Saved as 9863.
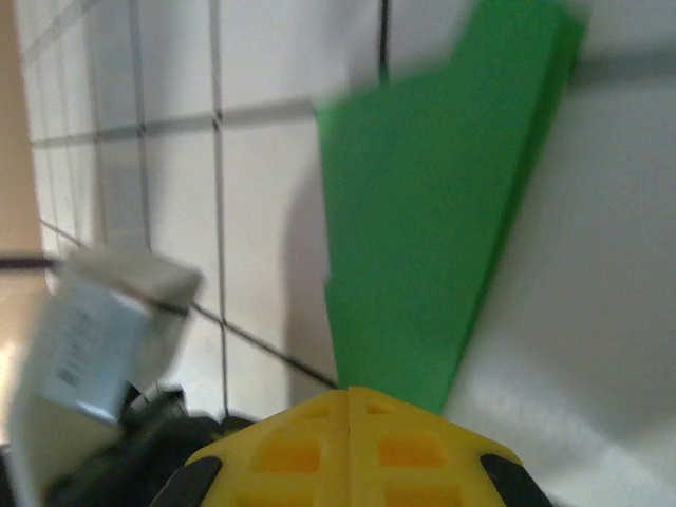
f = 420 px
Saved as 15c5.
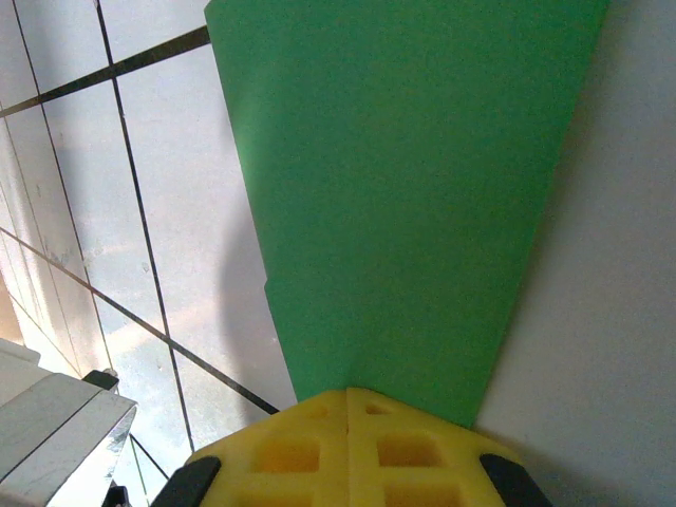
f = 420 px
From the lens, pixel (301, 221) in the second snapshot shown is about 3.3 inches away.
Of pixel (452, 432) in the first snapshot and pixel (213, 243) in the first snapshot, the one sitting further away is pixel (213, 243) in the first snapshot.
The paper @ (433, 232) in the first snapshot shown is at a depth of 4.6 inches.
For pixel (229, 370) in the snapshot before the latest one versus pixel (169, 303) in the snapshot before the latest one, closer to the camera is pixel (169, 303) in the snapshot before the latest one.
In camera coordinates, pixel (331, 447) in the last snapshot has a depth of 2.6 inches.
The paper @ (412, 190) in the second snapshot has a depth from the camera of 2.6 inches.
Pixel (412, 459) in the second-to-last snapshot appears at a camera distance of 2.8 inches.
